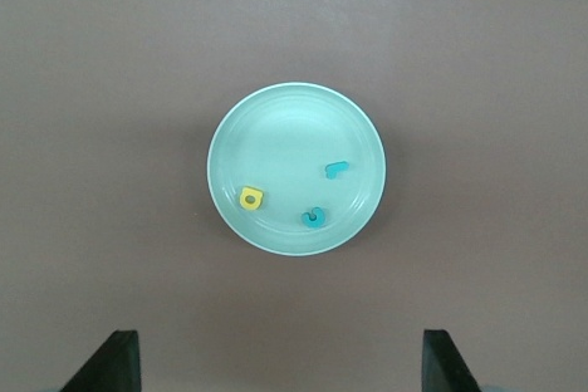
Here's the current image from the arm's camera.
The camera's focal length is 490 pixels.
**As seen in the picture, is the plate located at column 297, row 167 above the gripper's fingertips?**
yes

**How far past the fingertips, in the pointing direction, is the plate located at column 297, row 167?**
15.6 in

